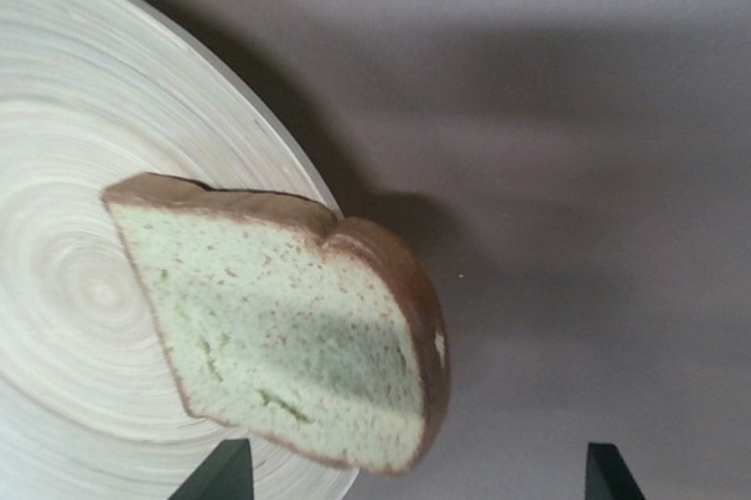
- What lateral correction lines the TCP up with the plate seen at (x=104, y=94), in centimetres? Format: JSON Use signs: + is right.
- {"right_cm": -12.9}
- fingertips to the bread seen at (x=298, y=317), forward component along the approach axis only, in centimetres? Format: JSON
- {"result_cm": 4.6}
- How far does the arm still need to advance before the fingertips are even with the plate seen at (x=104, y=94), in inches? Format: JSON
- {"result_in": 2.8}
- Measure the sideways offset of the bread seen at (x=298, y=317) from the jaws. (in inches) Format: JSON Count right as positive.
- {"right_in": -1.9}
